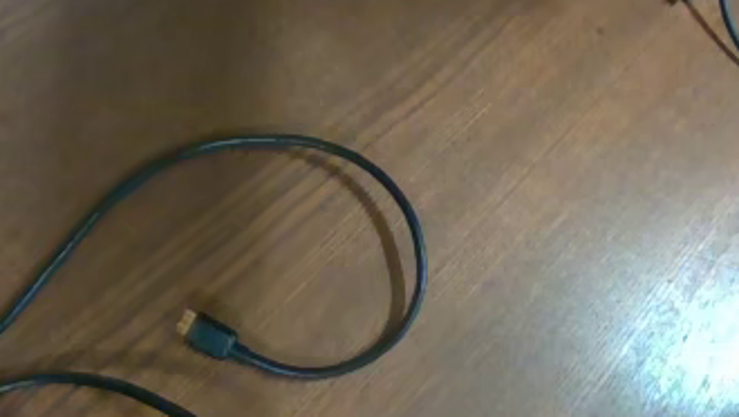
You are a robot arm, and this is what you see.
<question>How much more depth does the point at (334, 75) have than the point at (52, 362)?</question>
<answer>3.5 inches</answer>
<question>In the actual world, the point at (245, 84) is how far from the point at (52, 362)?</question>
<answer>6.8 inches</answer>
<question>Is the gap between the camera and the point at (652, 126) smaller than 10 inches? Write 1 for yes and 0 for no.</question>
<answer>0</answer>
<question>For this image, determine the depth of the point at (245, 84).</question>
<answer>16.4 inches</answer>
